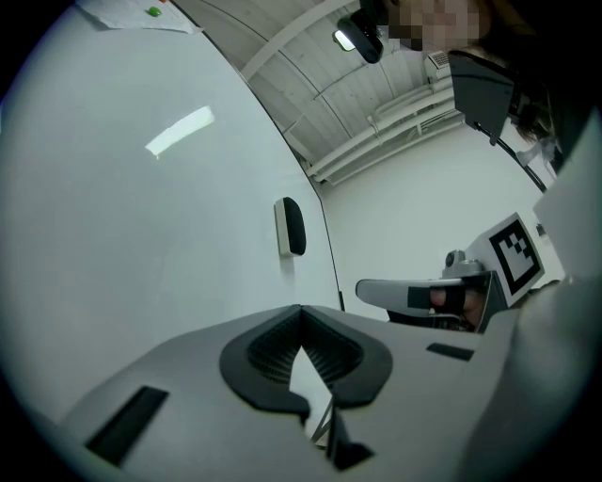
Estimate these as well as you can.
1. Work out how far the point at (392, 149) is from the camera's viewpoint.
1497 millimetres
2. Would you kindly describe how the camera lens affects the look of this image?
The image has a strong wide-angle distortion with dark, rounded corners.
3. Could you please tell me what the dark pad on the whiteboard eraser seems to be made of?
Felt or soft foam
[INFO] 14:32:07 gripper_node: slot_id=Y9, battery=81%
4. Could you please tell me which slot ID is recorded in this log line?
The slot ID recorded in the log line is Y9.
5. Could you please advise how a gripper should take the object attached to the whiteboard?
Grip its sides and pull gently away
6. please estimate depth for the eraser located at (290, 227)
251 millimetres
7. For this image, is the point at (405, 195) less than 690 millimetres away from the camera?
no
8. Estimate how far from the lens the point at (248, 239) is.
190 millimetres
